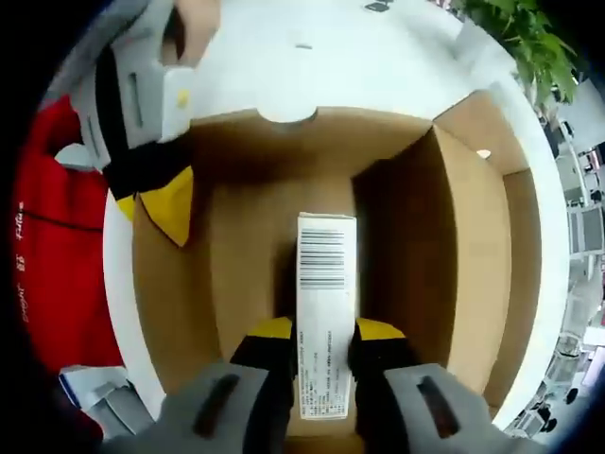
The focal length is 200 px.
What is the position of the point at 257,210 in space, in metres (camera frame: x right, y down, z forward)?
(-0.050, -0.017, 0.158)

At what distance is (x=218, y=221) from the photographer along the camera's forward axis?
0.153 metres

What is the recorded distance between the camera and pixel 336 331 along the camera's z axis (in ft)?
0.282

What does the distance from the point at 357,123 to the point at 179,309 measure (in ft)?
0.497

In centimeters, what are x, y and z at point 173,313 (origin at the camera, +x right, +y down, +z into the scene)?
(-9.0, 5.1, 9.1)

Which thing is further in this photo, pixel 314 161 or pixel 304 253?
pixel 314 161

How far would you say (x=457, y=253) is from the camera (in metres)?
0.079

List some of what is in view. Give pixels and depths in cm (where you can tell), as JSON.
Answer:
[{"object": "white barcode label", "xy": [326, 274], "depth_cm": 8.9}, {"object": "green plant", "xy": [520, 29]}, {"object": "box floor", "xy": [236, 236], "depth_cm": 15.4}]

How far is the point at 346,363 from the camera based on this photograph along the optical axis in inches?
3.29

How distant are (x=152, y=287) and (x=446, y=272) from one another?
6.14 inches

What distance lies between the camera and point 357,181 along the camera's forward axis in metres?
0.167

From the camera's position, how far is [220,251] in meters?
0.152

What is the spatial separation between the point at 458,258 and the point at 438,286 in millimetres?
21

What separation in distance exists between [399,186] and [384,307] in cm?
9.4

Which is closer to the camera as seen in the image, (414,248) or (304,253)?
(304,253)

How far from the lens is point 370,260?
16.2cm

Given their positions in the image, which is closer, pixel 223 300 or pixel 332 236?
pixel 332 236

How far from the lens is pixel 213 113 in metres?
0.072
